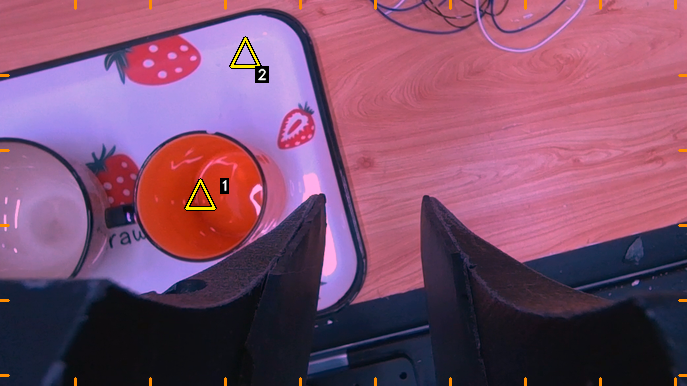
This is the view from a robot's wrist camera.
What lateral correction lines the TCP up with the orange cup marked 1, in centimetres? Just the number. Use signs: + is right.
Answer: -14.8
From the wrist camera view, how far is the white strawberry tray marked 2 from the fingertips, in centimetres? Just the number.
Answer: 27.6
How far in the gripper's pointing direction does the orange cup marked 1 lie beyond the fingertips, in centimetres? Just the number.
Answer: 12.2
